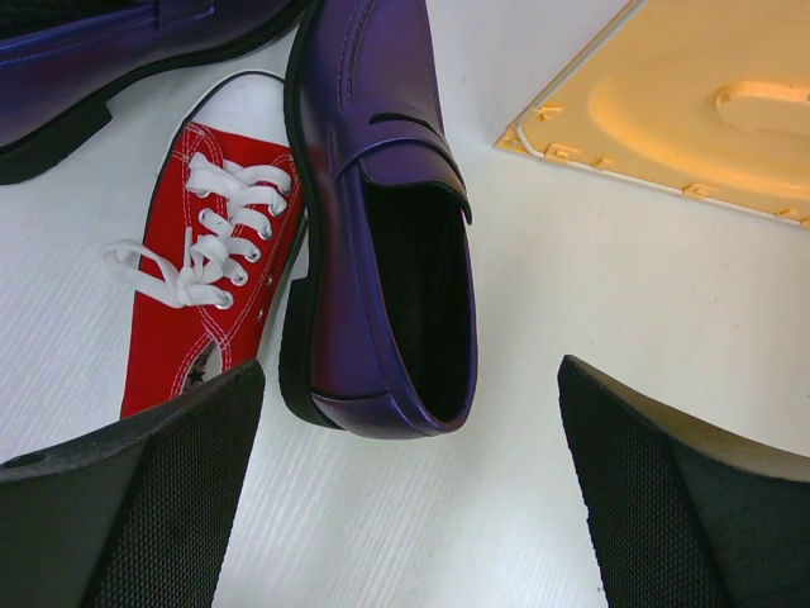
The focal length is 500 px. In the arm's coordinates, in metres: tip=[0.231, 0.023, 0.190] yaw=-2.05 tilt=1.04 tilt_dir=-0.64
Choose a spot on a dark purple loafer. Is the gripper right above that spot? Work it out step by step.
Dark purple loafer: at (377, 364)
Spot straight below the gripper: (364, 370)
Offset right in the image ~ 0.005 m
Offset up in the image ~ 0.003 m
Image right, in the arm's axes = (cos(yaw), sin(yaw)) = (cos(-2.05), sin(-2.05)) = (-0.461, -0.887)
Image up, in the arm's axes = (-sin(yaw), cos(yaw)) = (0.887, -0.461)
Move = offset right * image right + offset up * image up = 0.005 * (-0.461, -0.887) + 0.003 * (0.887, -0.461) = (0.000, -0.006) m
Goal = tip + move = (0.231, 0.023) + (0.000, -0.006) = (0.231, 0.017) m
Length of the move = sqrt(0.000**2 + (-0.006)**2) = 0.006 m
Lined up (within 0.02 m)? 0.006 < 0.02, so yes
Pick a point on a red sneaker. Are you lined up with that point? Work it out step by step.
Red sneaker: at (223, 224)
Spot straight below the gripper: (364, 370)
Offset right in the image ~ -0.070 m
Offset up in the image ~ 0.079 m
Image right, in the arm's axes = (cos(yaw), sin(yaw)) = (cos(-2.05), sin(-2.05)) = (-0.461, -0.887)
Image up, in the arm's axes = (-sin(yaw), cos(yaw)) = (0.887, -0.461)
Move = offset right * image right + offset up * image up = -0.070 * (-0.461, -0.887) + 0.079 * (0.887, -0.461) = (0.102, 0.026) m
Goal = tip + move = (0.231, 0.023) + (0.102, 0.026) = (0.333, 0.049) m
Length of the move = sqrt(0.102**2 + 0.026**2) = 0.105 m
Lined up (within 0.02 m)? 0.105 >= 0.02, so no
